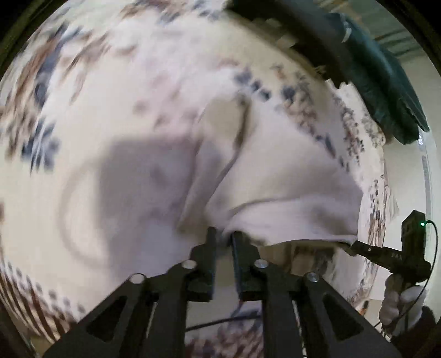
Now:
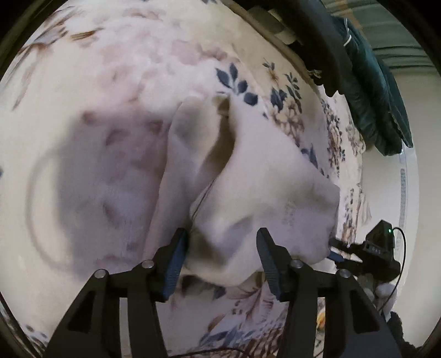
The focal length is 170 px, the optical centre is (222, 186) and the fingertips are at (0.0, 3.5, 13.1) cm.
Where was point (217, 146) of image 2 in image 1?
[237, 135]
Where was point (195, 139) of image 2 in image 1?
[220, 130]
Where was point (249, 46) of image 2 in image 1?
[258, 51]
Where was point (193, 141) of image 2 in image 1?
[218, 132]
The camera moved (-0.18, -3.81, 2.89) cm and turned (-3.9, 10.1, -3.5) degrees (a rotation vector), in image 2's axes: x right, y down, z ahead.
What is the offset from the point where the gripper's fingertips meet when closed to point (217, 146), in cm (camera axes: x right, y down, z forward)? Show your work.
Same point in image 1: (237, 135)
Lens distortion: too large to triangulate
Depth by eye ≈ 14.2 cm
Right of the camera = (x - centre x) × depth / focal length = (217 - 222) × 14.2 / 170 = -0.4 cm
Down from the camera = (y - centre y) × depth / focal length = (146 - 186) × 14.2 / 170 = -3.3 cm
From the fingertips = (right, down, depth) - fingertips = (-0.4, -3.3, 14.2) - (0.0, 3.5, 13.1) = (-0.4, -6.8, 1.1) cm
Is that point where the fingertips would close? no
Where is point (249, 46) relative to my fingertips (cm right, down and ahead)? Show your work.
Same point in image 1: (258, 51)
Lens distortion: too large to triangulate
Depth by eye ≈ 18.6 cm
Right of the camera ≈ 4.0 cm
Down from the camera ≈ -20.9 cm
From the fingertips = (right, down, depth) - fingertips = (4.0, -20.9, 18.6) - (0.0, 3.5, 13.1) = (4.0, -24.4, 5.5) cm
Is that point where the fingertips would close? no
